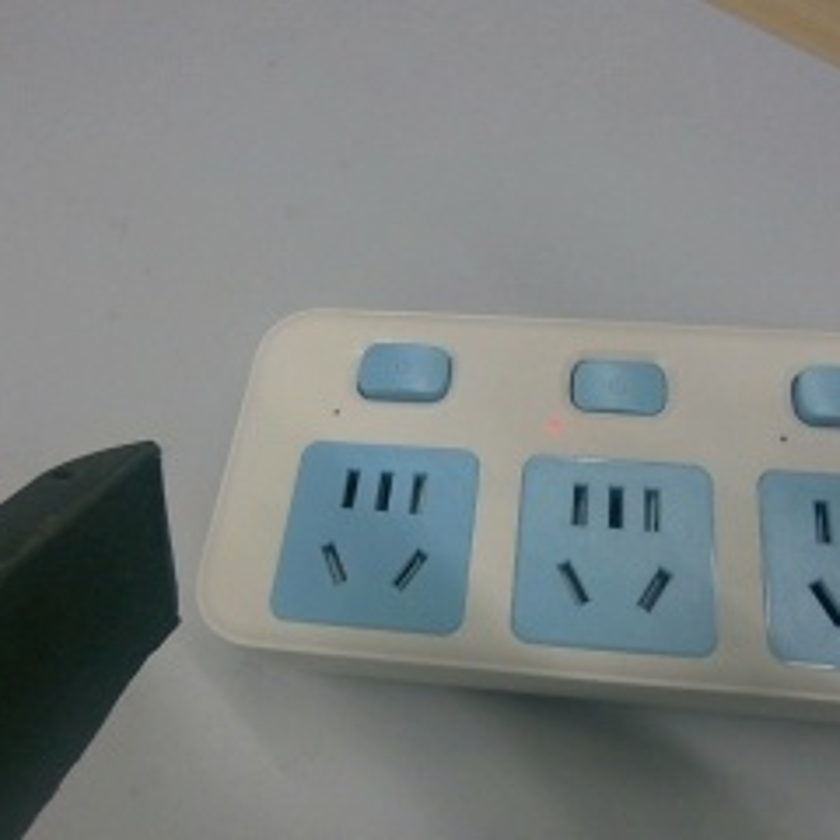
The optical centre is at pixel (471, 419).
Question: Can you work out the 3D position of the power strip relative to the camera? Please use x right, y down, z forward and give the numbers in cm.
Answer: (1.4, 1.6, 13.6)

